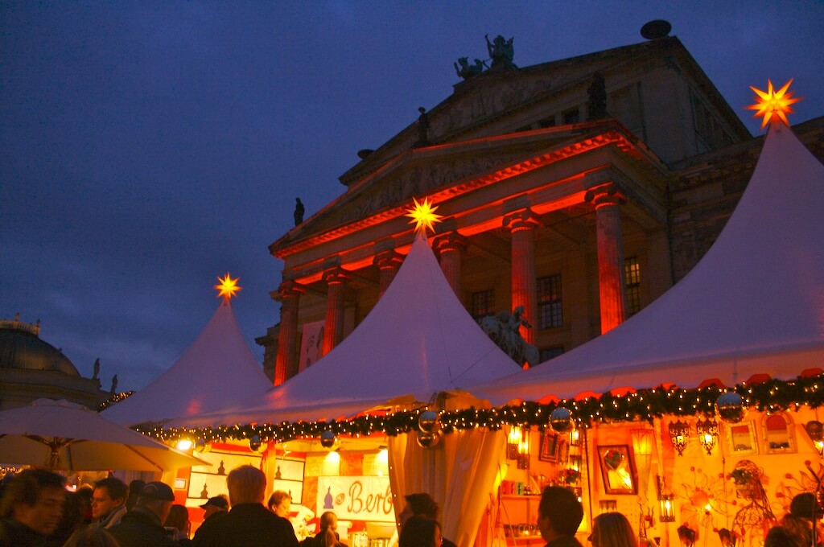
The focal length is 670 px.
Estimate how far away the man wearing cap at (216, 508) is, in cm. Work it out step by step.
Endpoints: (200, 507), (228, 497)
True span ≈ 31.8 cm
Span in the image = √((228 − 200)² + (507 − 497)²) = 30 px
Distance from the camera = focal length × true span ÷ span in the image = 670 × 31.8 ÷ 30 = 710.2 cm
